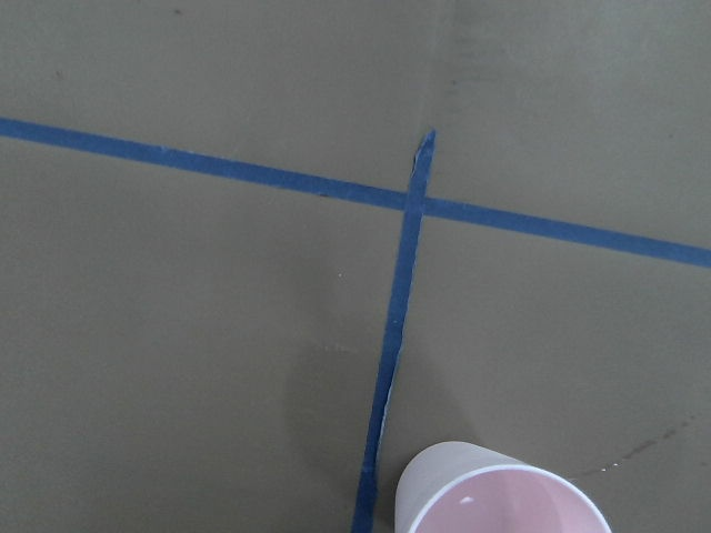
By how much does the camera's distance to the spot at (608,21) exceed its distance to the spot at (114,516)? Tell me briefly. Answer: Roughly 40 mm.
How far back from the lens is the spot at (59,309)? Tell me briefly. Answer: Roughly 258 mm from the viewpoint.
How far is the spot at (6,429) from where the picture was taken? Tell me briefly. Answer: 251 mm, roughly.
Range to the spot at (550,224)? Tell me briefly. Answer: 275 mm or so.
